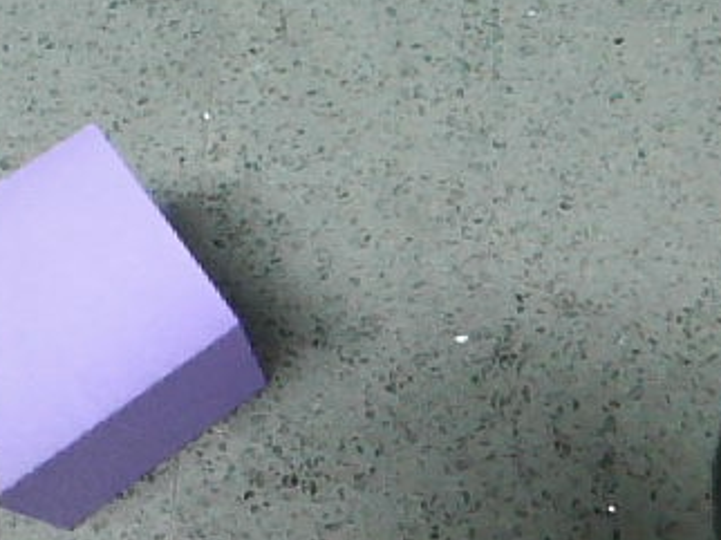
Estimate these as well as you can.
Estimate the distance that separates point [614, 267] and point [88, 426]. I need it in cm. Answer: ~14.6 centimeters
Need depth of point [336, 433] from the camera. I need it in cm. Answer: ~28.7 centimeters
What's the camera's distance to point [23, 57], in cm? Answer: ~32.1 centimeters
